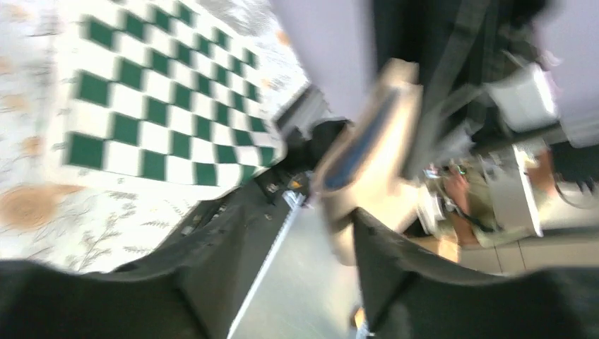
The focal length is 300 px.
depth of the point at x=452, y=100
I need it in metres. Looking through the camera, the point at x=452, y=100 is about 0.176 m away.
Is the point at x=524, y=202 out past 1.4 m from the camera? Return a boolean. false
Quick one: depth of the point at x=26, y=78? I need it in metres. The picture puts the point at x=26, y=78 at a depth of 0.286 m.
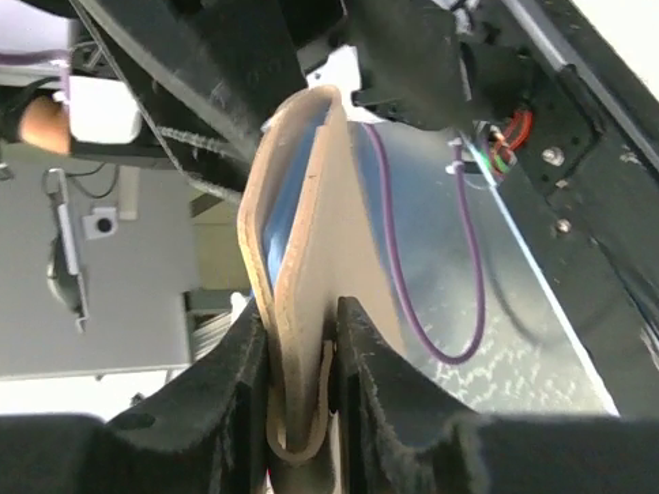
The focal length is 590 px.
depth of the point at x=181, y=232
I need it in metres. Looking through the camera, the point at x=181, y=232 is about 2.699 m away.
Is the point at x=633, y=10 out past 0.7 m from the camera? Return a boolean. false
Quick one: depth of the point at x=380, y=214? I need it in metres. The picture puts the point at x=380, y=214 at a depth of 0.748 m.
